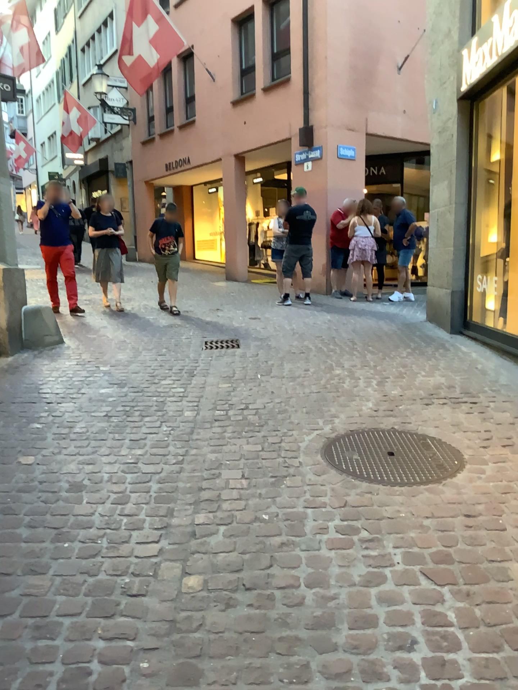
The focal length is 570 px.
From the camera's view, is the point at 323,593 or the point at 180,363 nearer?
the point at 323,593

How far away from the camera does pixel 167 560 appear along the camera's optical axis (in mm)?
2094

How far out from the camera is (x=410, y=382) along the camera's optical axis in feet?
13.6

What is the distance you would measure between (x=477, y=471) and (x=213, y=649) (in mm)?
1584

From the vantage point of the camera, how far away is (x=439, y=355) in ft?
16.0

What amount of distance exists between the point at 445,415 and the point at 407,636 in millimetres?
1976

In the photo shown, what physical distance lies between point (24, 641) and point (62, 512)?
763 millimetres

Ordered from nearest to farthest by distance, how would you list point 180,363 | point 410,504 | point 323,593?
point 323,593
point 410,504
point 180,363

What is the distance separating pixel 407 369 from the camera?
14.8 feet

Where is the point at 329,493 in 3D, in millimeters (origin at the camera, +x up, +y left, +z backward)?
(-695, -318, -2557)

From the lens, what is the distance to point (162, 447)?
3119 mm

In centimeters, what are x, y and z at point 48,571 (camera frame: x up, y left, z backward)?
(-83, 74, -204)

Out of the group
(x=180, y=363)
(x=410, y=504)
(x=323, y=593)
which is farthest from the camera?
(x=180, y=363)

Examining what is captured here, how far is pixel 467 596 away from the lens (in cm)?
183

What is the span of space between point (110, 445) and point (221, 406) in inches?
33.1

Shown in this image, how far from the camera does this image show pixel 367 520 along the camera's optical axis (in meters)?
2.31

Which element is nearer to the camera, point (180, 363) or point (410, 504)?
point (410, 504)

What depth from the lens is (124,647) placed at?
1.68m

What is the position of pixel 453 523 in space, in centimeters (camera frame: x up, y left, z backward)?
(-73, -77, -226)

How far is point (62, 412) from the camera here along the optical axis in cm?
367

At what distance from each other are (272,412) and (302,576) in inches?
67.3

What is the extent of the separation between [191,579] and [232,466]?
928 mm
